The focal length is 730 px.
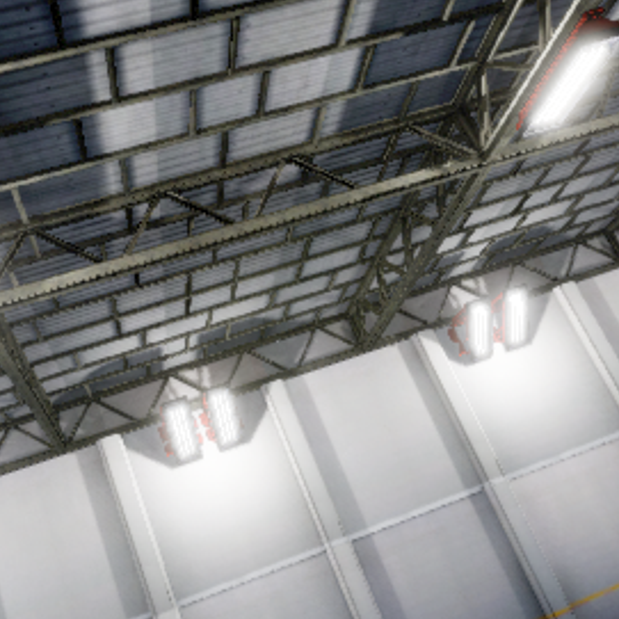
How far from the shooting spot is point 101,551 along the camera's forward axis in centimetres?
1507

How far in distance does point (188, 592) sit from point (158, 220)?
27.5 ft

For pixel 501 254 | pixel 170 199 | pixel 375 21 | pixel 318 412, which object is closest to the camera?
pixel 375 21

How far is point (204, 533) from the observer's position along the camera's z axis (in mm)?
15601

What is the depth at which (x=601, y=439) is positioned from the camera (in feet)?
59.5

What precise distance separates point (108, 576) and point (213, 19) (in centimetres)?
1164

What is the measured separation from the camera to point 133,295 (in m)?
13.0

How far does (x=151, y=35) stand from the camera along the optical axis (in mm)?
7789

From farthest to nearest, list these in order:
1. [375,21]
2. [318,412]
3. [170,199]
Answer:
[318,412] > [170,199] > [375,21]

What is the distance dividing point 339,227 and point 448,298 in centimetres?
623

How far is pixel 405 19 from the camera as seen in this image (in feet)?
31.1

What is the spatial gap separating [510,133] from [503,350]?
29.4 ft

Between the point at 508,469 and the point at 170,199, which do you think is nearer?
the point at 170,199

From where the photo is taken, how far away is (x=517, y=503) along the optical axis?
16.9m

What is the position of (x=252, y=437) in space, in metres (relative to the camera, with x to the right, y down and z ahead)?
(-1.37, 3.00, 16.71)

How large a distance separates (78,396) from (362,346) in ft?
22.6

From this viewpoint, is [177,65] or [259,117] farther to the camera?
[259,117]

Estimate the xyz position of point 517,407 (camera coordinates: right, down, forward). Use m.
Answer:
(4.92, 2.44, 18.15)

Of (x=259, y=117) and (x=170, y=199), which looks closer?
(x=259, y=117)

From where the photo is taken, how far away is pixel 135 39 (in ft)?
25.4

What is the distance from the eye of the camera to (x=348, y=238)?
14.6 metres

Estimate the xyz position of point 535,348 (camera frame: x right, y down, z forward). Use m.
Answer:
(5.54, 1.04, 18.92)

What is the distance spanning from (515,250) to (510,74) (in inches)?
326
